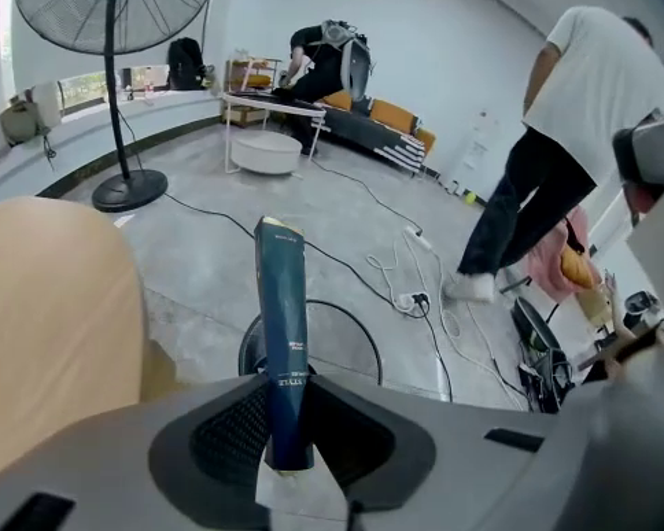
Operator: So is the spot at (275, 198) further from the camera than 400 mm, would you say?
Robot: Yes
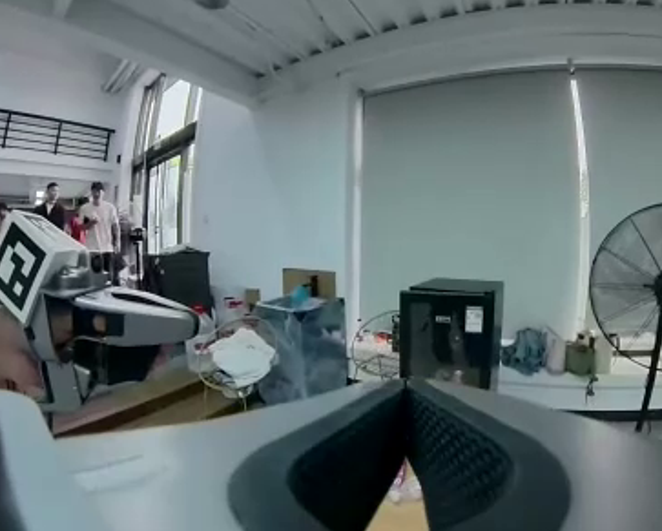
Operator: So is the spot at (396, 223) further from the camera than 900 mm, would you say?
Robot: Yes
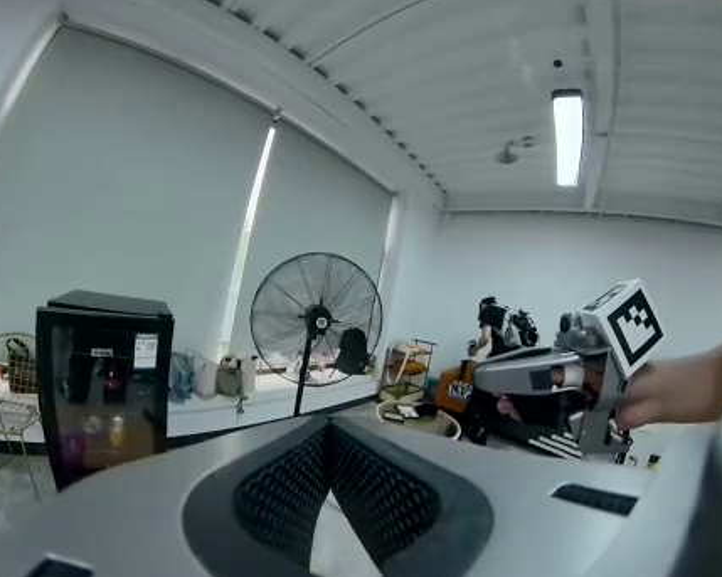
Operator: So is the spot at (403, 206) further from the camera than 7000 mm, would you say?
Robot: No
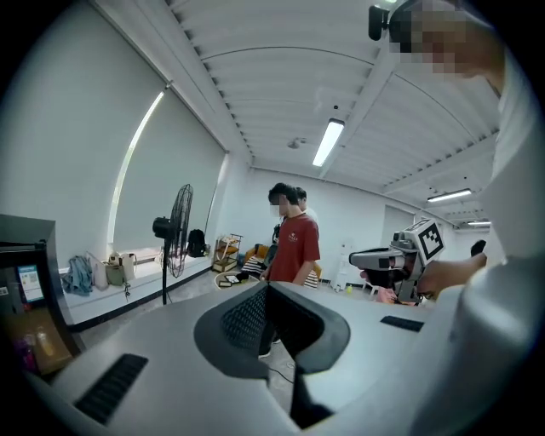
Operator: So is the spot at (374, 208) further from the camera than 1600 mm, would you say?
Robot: Yes
